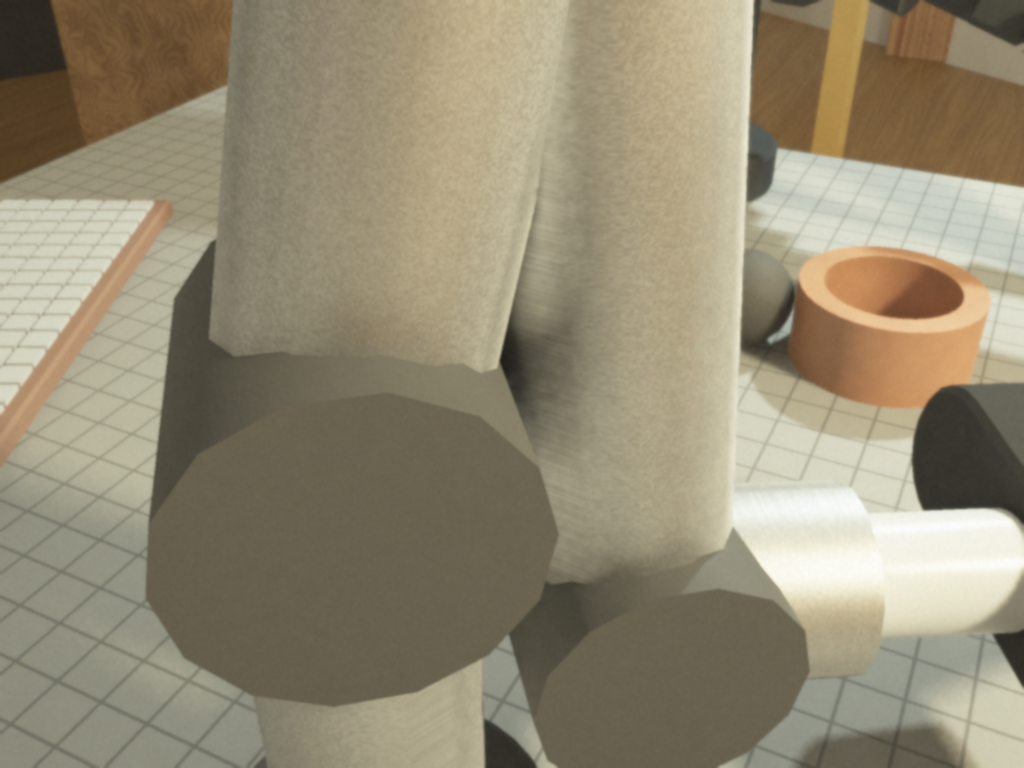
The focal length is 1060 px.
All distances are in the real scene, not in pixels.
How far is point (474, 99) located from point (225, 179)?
0.054 meters

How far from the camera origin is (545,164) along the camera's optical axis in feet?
0.677

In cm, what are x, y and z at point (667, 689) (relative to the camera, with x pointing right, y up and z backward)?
(4.4, -8.6, -29.6)

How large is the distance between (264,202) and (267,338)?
0.088ft

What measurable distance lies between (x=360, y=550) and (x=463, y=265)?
6.0 centimetres

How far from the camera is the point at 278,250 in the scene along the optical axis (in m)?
0.193

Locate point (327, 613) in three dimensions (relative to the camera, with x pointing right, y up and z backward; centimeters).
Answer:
(-3.8, -4.7, -21.5)

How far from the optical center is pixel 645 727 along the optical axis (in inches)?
11.93

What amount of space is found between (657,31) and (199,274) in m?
0.126

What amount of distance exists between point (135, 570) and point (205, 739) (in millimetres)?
106

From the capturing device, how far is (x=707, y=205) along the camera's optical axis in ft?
0.715

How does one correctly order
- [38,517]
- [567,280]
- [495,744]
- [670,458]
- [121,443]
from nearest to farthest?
[567,280] → [670,458] → [495,744] → [38,517] → [121,443]

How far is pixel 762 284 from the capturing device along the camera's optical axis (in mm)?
599

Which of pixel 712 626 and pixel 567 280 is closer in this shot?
pixel 567 280

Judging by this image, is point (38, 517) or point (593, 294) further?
point (38, 517)

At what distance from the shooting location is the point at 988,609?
0.328m

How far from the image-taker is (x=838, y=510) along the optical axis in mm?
322

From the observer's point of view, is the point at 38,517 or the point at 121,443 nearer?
the point at 38,517

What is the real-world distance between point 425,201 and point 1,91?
355.7cm

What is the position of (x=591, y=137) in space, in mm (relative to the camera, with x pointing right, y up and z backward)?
(15, 47, -200)

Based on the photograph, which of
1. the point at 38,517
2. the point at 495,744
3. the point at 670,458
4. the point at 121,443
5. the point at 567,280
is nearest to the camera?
the point at 567,280

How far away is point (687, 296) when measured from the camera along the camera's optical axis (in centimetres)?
22.8

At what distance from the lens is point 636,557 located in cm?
27.8
